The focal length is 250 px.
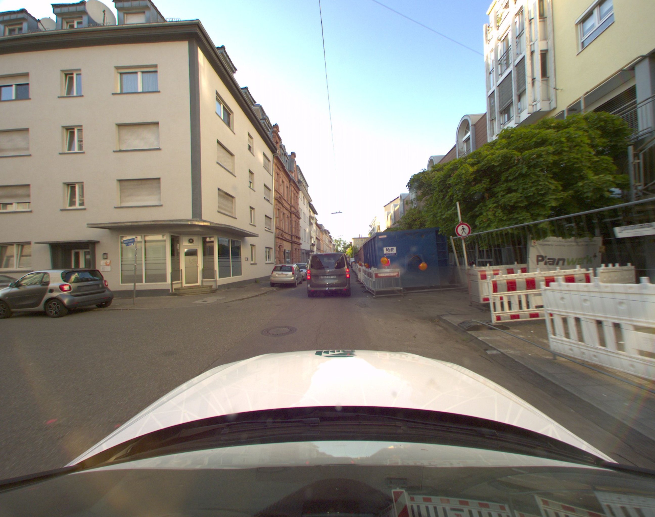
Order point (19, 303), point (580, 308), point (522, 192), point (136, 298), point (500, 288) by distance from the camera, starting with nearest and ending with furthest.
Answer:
point (580, 308) < point (500, 288) < point (522, 192) < point (19, 303) < point (136, 298)

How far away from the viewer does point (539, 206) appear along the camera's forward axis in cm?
577

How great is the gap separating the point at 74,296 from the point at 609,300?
12875 millimetres

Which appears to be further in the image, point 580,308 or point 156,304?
point 156,304

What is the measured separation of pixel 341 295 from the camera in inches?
414

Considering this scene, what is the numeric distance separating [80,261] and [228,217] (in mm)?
7394

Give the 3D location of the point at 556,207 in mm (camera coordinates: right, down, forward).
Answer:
(5685, -1249, 6221)

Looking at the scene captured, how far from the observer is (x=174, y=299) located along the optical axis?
10.8 meters

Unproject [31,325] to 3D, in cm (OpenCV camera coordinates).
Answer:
(-819, 183, 668)

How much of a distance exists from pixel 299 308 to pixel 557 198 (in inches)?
286

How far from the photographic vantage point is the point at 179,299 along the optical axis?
10.7 meters

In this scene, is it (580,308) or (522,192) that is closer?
(580,308)

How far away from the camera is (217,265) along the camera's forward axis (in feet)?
43.3

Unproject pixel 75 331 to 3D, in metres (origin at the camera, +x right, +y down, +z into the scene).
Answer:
(-6.02, 1.74, 5.75)

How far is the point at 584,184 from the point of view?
17.8 ft

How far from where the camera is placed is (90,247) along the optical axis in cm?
1172

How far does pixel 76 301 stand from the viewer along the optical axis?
8042mm

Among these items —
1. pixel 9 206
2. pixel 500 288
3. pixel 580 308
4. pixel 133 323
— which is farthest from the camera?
pixel 9 206

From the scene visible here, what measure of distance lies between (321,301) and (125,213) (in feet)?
34.8

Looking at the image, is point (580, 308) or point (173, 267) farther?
point (173, 267)

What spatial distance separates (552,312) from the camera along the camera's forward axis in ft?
11.5

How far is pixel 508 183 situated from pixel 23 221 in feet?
67.1

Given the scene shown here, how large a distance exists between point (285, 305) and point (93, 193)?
1148cm
